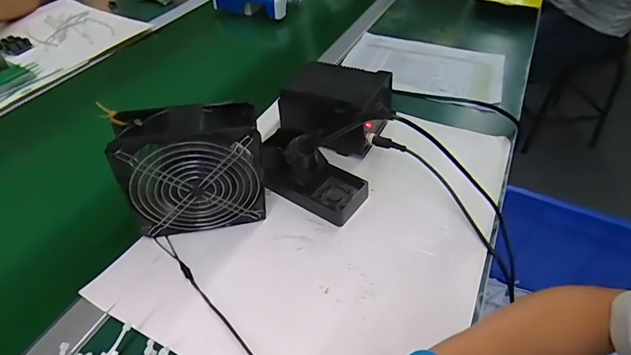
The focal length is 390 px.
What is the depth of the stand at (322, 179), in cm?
52.9
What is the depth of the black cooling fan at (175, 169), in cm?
45.9
